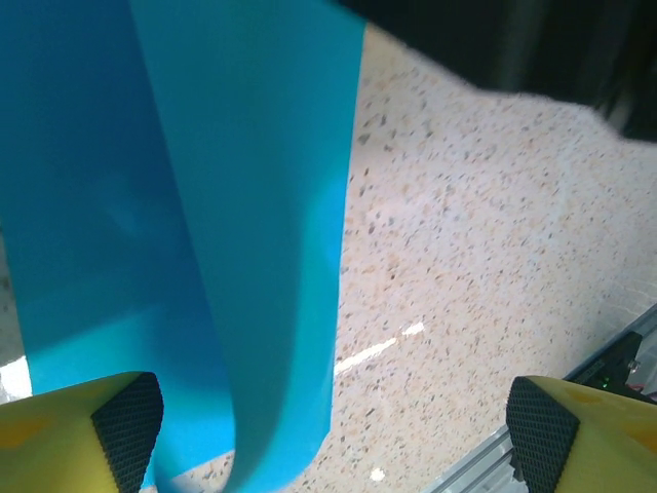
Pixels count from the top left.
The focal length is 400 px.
Query: How far is the point at x=214, y=225 from me, looking through this camera? I need it in centimetres.
Result: 11.6
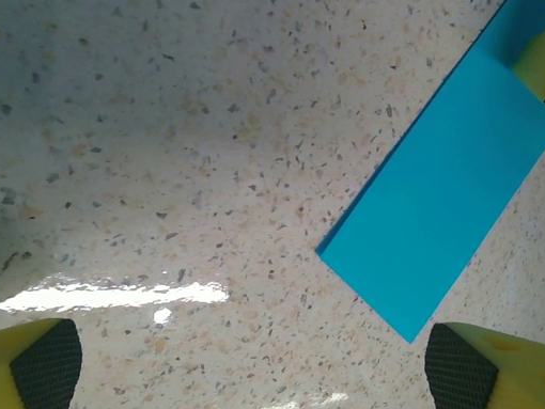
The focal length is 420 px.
Query: How far is the point at x=45, y=296 from me, looking through this camera? I need it in centimetres.
Result: 10.7
